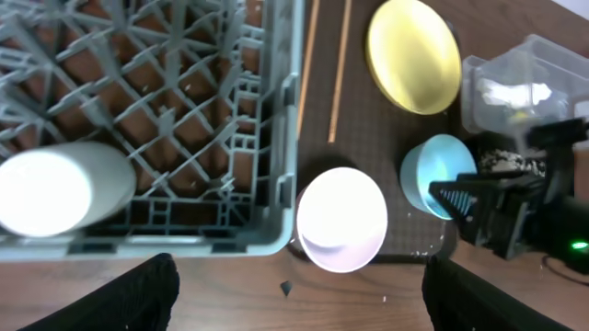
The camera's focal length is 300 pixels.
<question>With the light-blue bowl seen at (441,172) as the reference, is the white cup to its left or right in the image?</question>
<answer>left</answer>
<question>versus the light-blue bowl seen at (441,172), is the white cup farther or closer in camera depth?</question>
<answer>closer</answer>
